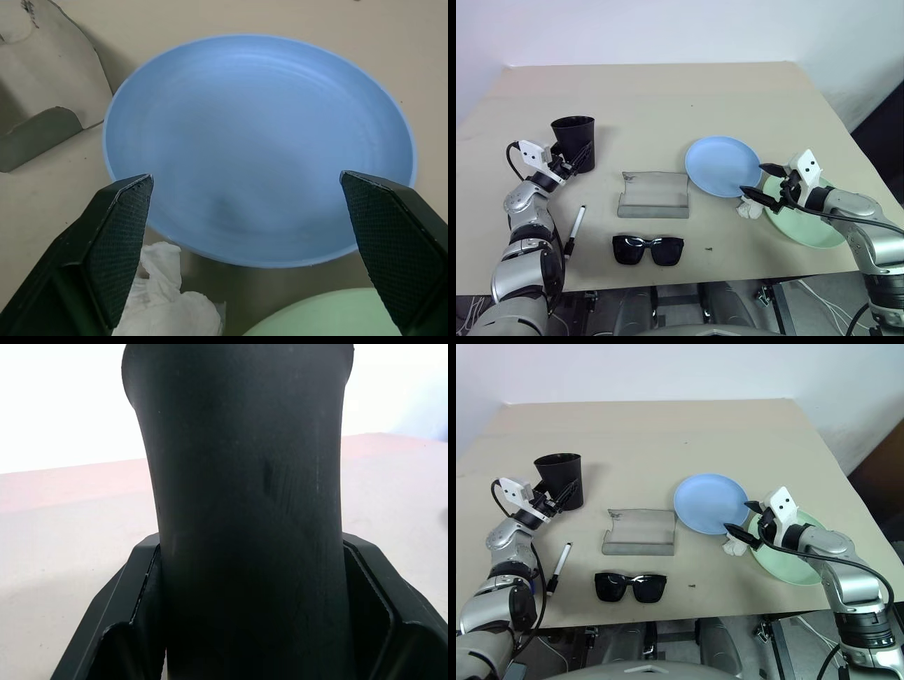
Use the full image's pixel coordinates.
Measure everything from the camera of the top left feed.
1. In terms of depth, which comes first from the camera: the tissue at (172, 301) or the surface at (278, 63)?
The tissue at (172, 301).
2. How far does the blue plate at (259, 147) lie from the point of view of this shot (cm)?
19.5 cm.
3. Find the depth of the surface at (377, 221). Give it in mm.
78 mm.
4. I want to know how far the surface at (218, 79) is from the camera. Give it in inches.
9.2 in.
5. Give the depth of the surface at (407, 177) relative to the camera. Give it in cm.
15.8 cm.
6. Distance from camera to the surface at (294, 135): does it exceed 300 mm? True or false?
False.
